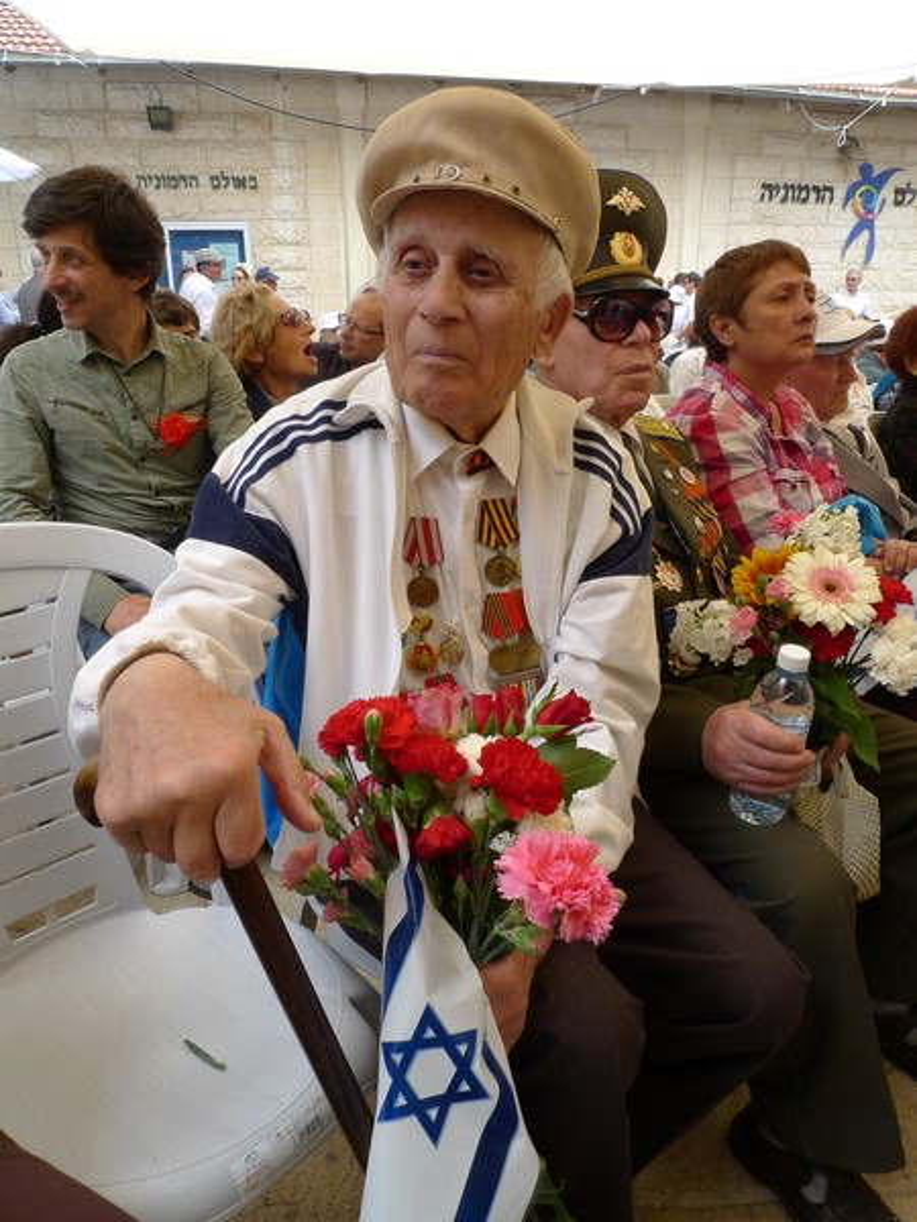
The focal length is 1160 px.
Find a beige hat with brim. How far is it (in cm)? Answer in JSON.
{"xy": [483, 163], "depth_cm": 116.1}
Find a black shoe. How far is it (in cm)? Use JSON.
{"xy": [799, 1174], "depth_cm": 142.4}
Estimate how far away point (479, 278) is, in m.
1.221
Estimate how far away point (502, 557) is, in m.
1.314
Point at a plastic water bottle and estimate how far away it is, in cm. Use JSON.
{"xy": [787, 713], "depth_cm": 140.1}
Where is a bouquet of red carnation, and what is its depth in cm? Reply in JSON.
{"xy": [463, 815], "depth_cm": 90.3}
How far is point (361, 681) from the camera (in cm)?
123.9
